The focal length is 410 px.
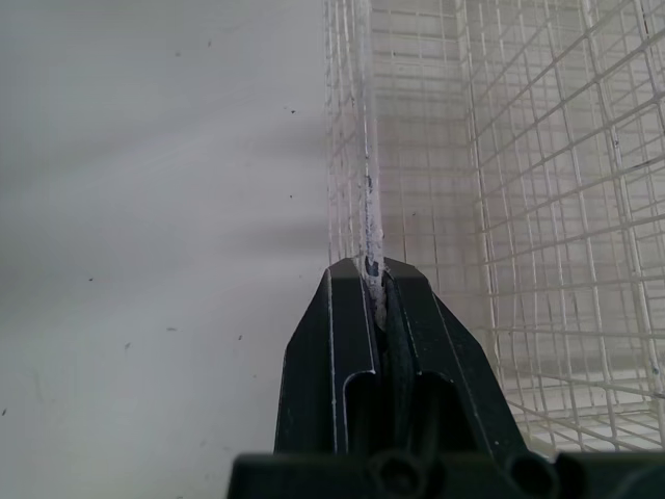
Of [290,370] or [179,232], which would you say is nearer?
[290,370]

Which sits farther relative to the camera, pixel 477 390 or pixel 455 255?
pixel 455 255

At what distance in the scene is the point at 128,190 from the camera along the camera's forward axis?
0.174 m

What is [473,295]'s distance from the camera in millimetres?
186

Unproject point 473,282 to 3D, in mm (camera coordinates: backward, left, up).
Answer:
(-188, -65, -15)

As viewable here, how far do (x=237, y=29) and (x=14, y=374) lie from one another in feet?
0.579

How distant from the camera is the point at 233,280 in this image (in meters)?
0.174

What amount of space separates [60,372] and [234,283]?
7.5 cm

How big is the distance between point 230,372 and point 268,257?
51mm

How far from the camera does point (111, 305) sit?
0.165 m

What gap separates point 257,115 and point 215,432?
139 millimetres

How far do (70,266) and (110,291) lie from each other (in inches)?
0.76

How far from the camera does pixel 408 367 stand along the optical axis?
0.063 metres

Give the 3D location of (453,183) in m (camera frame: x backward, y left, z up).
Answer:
(-0.198, -0.058, 0.032)

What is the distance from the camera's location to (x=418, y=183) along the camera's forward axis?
196 mm

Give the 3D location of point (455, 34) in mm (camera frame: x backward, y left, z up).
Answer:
(-209, -63, 112)

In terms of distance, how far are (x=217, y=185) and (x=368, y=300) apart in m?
0.128

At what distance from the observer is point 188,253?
6.83 inches

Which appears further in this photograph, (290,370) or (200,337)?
(200,337)

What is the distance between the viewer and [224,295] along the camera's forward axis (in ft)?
0.565

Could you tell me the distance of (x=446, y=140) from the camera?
7.91 inches
